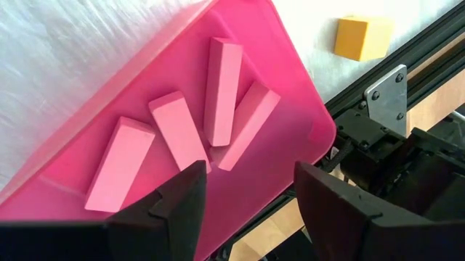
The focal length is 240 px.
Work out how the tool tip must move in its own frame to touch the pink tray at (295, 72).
right: 2.6 centimeters, up: 3.9 centimeters and forward: 4.3 centimeters

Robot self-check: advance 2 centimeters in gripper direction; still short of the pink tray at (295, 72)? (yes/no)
yes

